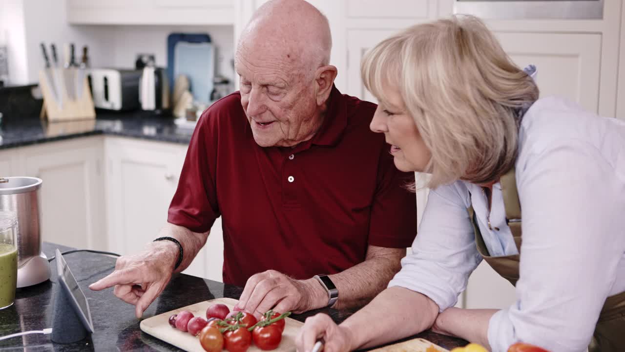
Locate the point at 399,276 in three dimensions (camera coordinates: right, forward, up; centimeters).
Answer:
(18, 137, -21)

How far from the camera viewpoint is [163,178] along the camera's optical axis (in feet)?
10.6

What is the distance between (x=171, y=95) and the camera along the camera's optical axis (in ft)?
12.7

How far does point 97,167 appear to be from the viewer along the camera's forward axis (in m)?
3.41

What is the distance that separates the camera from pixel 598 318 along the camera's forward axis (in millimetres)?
1172

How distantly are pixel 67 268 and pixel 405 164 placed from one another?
65 cm

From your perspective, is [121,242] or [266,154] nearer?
[266,154]

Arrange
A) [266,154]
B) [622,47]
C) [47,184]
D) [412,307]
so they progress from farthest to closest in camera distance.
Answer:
[47,184], [622,47], [266,154], [412,307]

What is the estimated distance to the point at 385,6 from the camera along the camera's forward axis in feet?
8.80

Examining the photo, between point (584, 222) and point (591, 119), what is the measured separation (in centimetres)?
19

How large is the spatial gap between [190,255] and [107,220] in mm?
2038

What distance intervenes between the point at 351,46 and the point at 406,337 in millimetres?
1760

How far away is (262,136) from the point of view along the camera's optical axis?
5.32 ft

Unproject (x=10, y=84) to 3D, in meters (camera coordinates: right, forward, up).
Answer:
(-1.68, 3.70, 0.51)

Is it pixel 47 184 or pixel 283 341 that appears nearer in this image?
pixel 283 341

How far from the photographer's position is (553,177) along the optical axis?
1.04 metres

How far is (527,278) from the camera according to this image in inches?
42.3

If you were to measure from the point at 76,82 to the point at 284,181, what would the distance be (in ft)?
7.93

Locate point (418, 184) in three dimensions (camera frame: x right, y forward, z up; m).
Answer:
(0.39, 2.47, -0.03)

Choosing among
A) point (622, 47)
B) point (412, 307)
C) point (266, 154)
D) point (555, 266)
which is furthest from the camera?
point (622, 47)

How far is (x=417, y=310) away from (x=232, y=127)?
29.2 inches

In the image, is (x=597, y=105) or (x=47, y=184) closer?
(x=597, y=105)

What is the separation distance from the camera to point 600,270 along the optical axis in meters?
1.04
